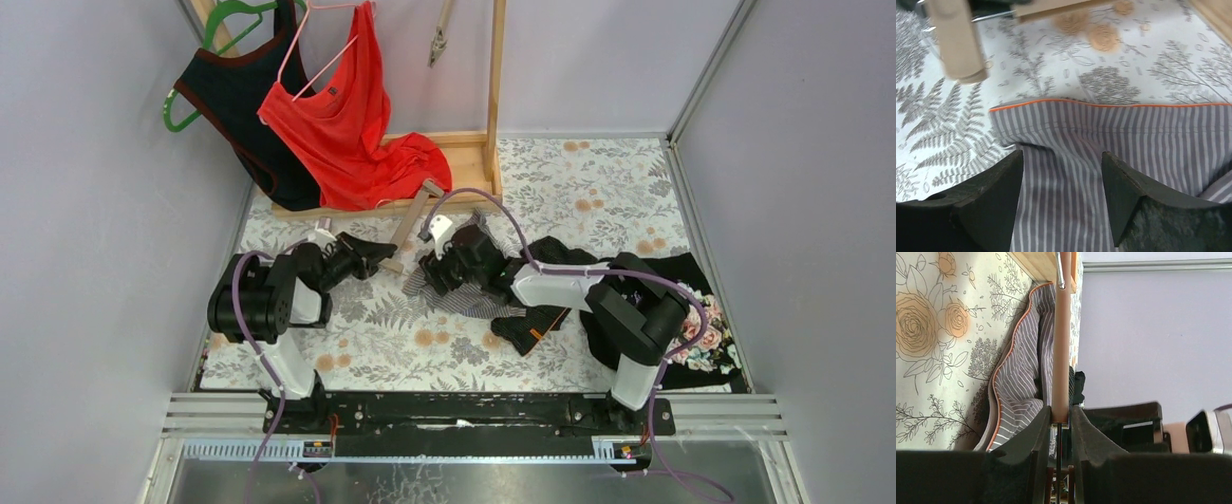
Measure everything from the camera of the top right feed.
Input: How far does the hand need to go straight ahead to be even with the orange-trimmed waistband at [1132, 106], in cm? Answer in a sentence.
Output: That'd be 7.0 cm.
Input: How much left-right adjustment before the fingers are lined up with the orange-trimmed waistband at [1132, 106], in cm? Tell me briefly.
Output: Roughly 6.5 cm right.
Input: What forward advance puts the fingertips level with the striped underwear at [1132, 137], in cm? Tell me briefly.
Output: 4.6 cm from the fingertips.
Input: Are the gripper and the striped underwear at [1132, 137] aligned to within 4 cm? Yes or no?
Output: no
